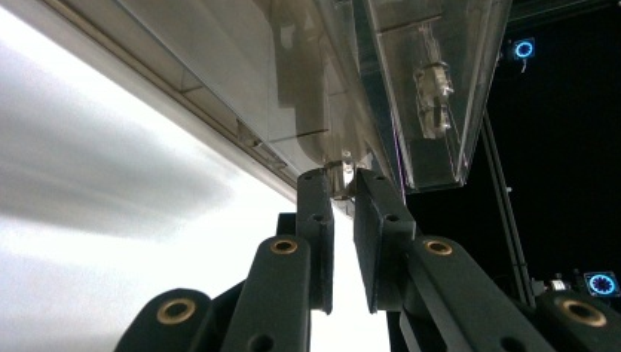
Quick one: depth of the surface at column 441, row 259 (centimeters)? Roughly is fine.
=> 7 cm
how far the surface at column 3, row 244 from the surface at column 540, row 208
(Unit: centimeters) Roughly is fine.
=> 128 cm
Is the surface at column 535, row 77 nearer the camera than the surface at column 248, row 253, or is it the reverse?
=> The surface at column 248, row 253
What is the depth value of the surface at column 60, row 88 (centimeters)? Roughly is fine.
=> 8 cm
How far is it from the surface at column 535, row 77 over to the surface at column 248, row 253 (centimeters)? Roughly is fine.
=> 137 cm
